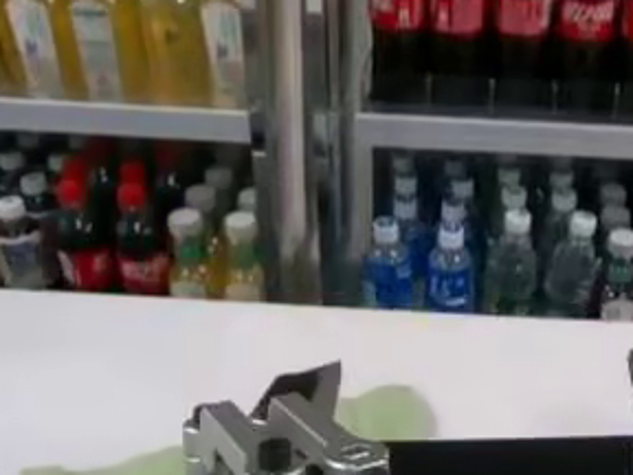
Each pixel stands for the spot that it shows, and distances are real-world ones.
- I want to know how far pixel (165,73) is from pixel (34,425). Roughly is fine. Reply in plain English.
- The distance from pixel (165,73) to pixel (34,425) is 615 mm.
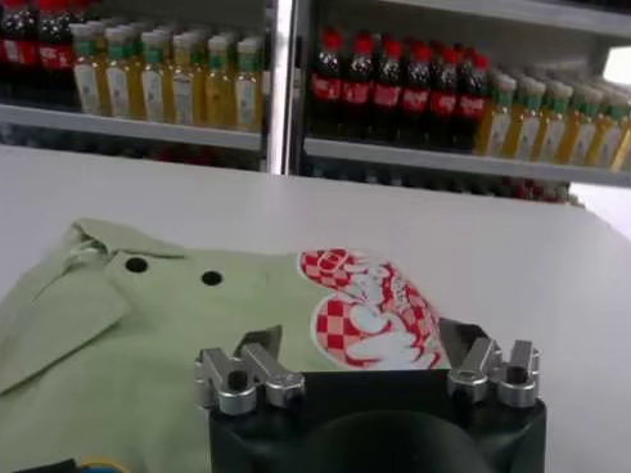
- I want to know how far pixel (568,330) is from pixel (621,194). Roughly is fine. Reply in plain English.
- The distance from pixel (568,330) to pixel (621,194) is 1598 mm.
